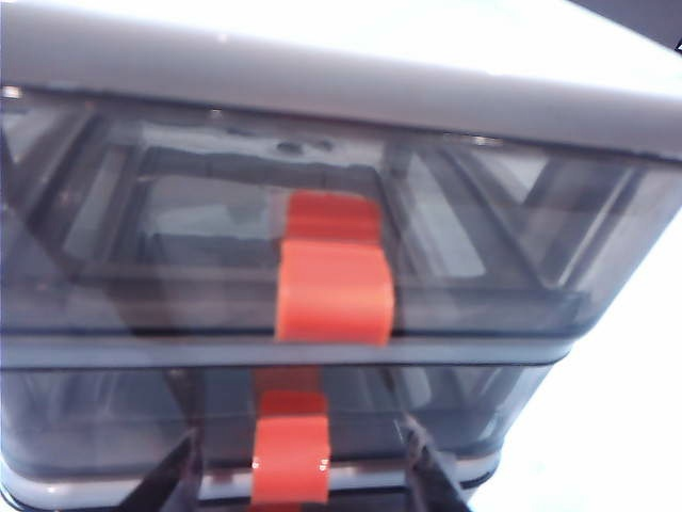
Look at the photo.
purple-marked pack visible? no
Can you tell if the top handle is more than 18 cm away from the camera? no
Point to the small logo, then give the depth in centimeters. can't see any small logo
